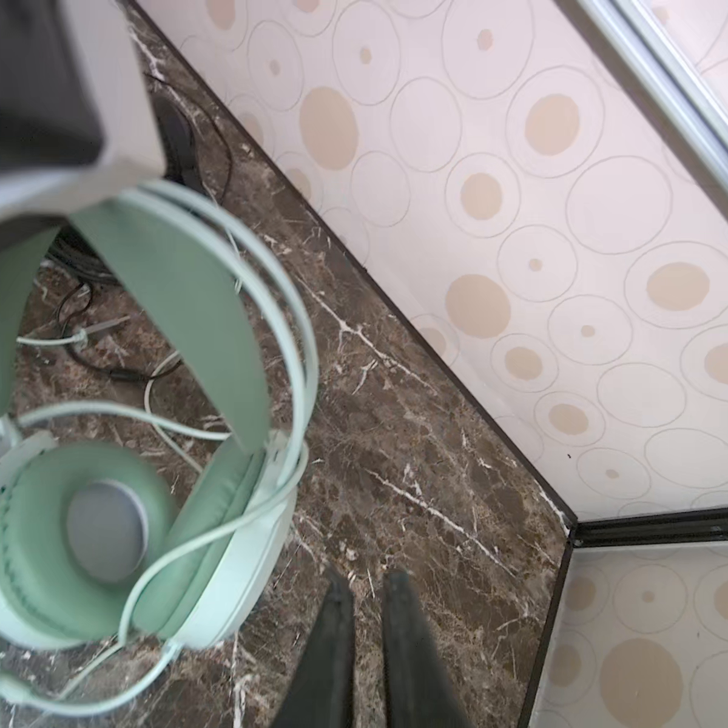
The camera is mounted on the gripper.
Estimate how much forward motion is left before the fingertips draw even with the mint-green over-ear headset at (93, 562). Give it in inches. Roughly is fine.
3in

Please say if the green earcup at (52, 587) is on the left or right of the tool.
Left

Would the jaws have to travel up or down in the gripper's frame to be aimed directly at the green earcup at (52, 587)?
Down

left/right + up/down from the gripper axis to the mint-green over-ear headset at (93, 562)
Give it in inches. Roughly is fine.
Left by 6in / down by 4in

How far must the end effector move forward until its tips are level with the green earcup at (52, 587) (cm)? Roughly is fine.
6cm

